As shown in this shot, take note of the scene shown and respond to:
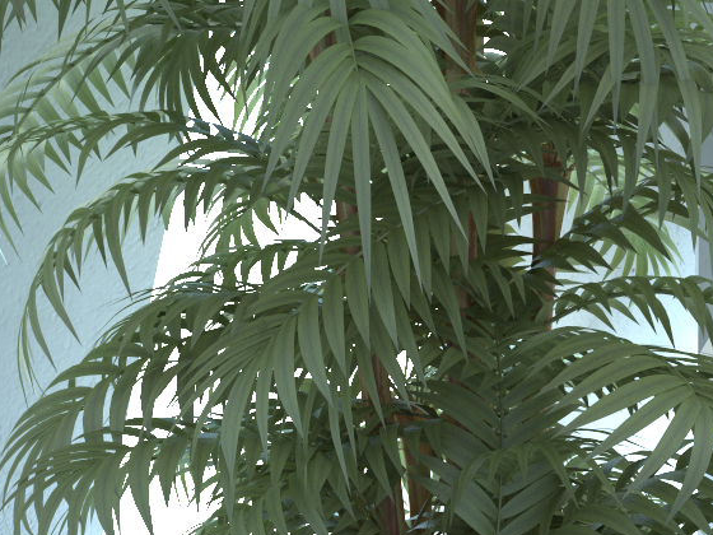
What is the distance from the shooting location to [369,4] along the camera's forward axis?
0.70m

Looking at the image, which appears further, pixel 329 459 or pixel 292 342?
pixel 329 459

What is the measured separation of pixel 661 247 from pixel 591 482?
0.20 meters

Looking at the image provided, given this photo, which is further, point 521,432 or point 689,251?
point 689,251

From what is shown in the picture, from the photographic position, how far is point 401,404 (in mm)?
1008

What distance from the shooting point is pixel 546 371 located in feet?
3.20

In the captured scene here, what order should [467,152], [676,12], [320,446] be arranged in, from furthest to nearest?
[676,12]
[320,446]
[467,152]

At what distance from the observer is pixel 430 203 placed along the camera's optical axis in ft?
3.05

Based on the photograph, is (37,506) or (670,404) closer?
(670,404)

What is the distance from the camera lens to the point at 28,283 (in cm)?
193

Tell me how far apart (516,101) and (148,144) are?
4.17ft

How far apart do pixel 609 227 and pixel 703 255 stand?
4.92ft

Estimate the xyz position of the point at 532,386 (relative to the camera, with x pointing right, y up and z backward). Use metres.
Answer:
(0.15, -0.10, -0.98)

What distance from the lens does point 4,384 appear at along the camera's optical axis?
204 cm

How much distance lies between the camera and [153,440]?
2.75 feet

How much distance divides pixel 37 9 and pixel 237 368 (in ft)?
3.31

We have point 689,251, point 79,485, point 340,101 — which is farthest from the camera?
point 689,251

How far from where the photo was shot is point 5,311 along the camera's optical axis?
194cm

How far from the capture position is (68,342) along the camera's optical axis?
2.04 m

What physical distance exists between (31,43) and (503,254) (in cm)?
91

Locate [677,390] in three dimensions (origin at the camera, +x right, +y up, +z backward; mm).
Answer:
(190, -73, -664)

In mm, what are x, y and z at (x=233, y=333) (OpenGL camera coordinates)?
(-91, -49, -839)

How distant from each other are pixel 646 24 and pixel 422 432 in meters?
0.48
